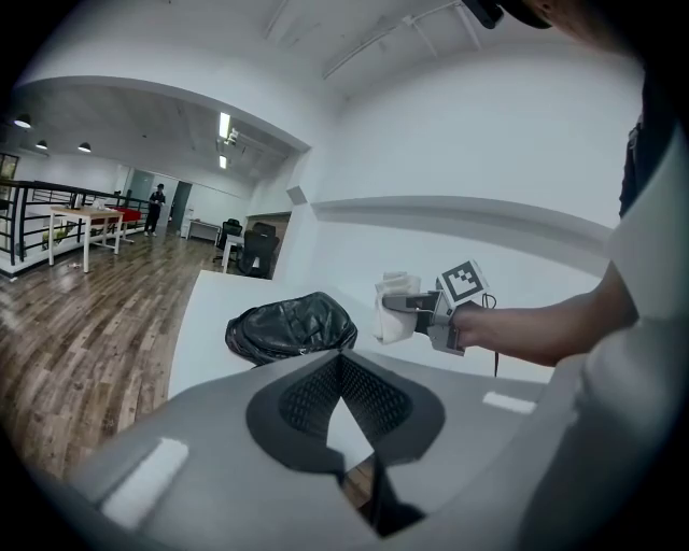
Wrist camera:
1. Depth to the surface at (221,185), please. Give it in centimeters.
438.1 cm, roughly.
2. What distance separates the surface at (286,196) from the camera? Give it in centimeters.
The surface at (286,196) sits about 254.7 cm away.
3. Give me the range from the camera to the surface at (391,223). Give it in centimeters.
Depth: 108.9 cm.
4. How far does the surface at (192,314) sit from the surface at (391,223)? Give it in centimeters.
Close to 117.4 cm.
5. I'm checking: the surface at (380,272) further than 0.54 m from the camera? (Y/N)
Y.
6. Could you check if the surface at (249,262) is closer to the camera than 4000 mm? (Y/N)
Y.
